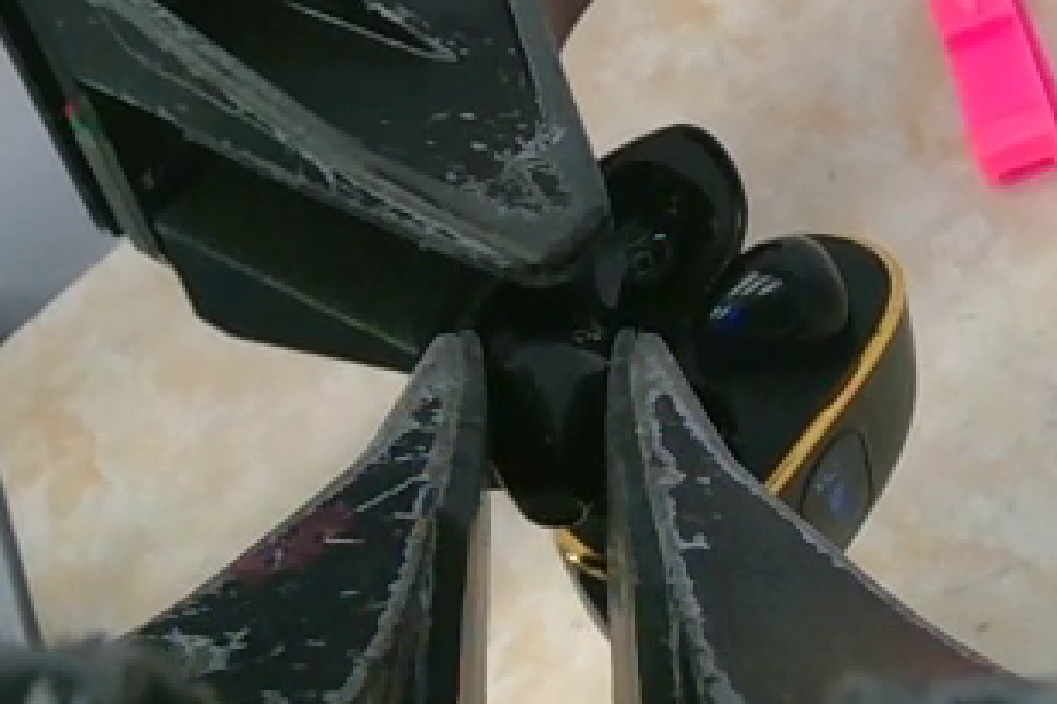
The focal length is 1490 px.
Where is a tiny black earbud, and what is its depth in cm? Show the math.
Pixel: (787, 303)
Edges: (701, 324), (841, 277)
Span in pixels = √((841 - 701)² + (324 - 277)²) = 148 px
Actual span ≈ 1.7 cm
Depth = focal length × actual span / span in pixels = 1490 × 1.7 / 148 = 17.1 cm
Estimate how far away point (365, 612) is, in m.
0.081
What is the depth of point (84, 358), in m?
0.610
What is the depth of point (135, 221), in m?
0.222
